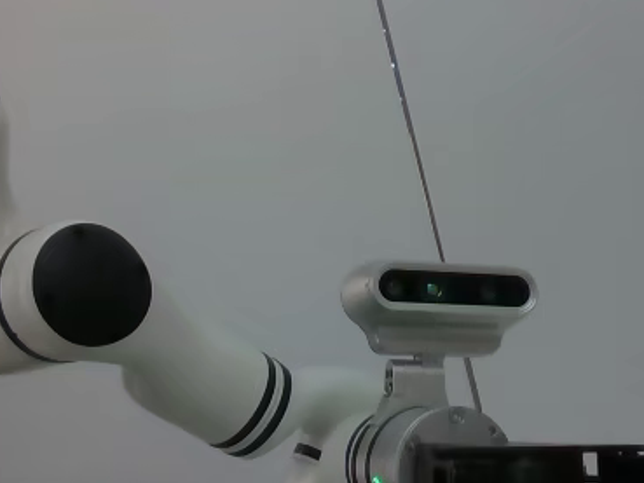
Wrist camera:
- From this vantage point, how far off is the surface at (639, 414)? A rough figure will do.
- about 0.87 meters
- Is the separation between the surface at (623, 389) and the camera under 0.4 meters?
- no
- If you measured straight from the surface at (147, 462) to the surface at (623, 389) with a ruler, what would you get? A rough figure will do.
- about 0.39 meters
